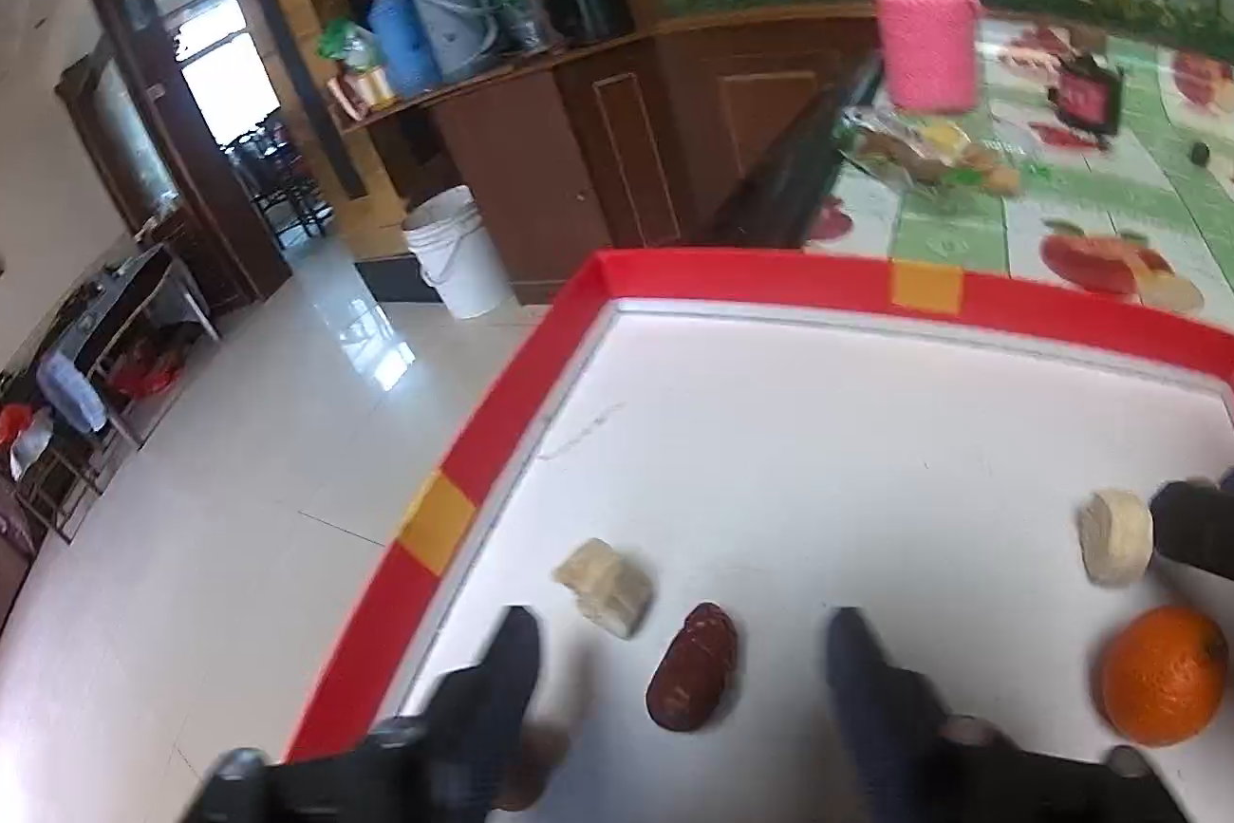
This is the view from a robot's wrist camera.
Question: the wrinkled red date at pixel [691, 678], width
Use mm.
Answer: ~16 mm.

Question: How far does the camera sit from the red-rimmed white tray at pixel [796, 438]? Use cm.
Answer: ~17.5 cm.

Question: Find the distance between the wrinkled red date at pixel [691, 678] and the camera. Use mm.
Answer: ~121 mm.

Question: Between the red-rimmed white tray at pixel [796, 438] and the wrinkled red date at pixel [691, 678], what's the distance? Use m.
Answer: ~0.083 m.

